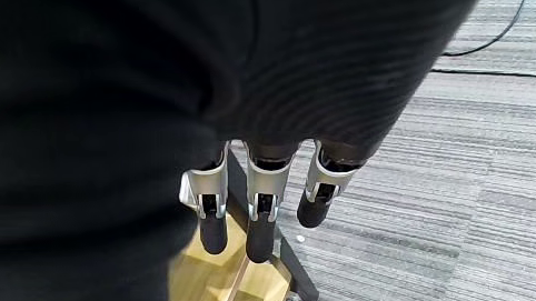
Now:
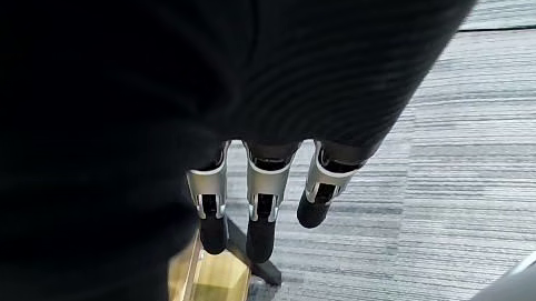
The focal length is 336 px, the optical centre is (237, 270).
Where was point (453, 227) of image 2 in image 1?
[509, 282]
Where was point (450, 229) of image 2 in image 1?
[506, 284]
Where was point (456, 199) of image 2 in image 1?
[518, 254]
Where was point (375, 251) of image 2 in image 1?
[420, 291]
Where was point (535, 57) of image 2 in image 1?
out of view
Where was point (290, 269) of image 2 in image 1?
[328, 291]
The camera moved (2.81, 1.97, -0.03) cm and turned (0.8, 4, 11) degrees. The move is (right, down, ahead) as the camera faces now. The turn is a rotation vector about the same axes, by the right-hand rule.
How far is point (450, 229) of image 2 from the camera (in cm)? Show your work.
Same point in image 1: (506, 284)
Lens distortion: small
Corrected for the turn = (506, 284) rotated by (-0.8, -4, -11) degrees = (468, 241)
Parallax in x = 468 − 450 = 18 px
Pixels from centre = 468 − 237 = 231 px
Depth = (focal length × move right − pixels from centre × move ahead) ÷ parallax = (336 × 2.81 − 231 × (-0.03)) ÷ 18 = (944.16 − (-6.93)) ÷ 18 = 951.09 ÷ 18 = 52.8 cm
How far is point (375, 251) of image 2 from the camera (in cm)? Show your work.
Same point in image 1: (420, 291)
Lens distortion: small
Corrected for the turn = (420, 291) rotated by (-0.8, -4, -11) degrees = (392, 263)
Parallax in x = 392 − 375 = 17 px
Pixels from centre = 392 − 237 = 155 px
Depth = (focal length × move right − pixels from centre × move ahead) ÷ parallax = (336 × 2.81 − 155 × (-0.03)) ÷ 17 = (944.16 − (-4.65)) ÷ 17 = 948.81 ÷ 17 = 55.8 cm
